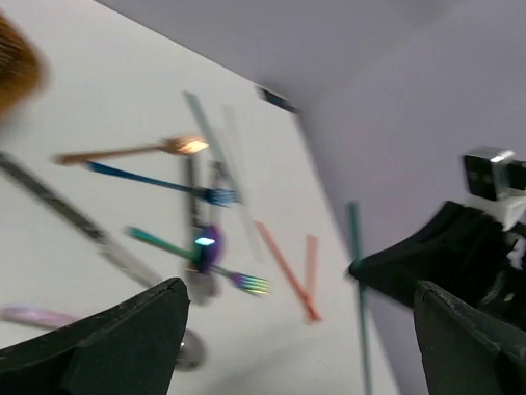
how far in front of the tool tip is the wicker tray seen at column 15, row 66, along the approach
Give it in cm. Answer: 26.4
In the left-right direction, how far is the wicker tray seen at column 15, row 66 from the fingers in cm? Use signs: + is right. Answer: -26.2
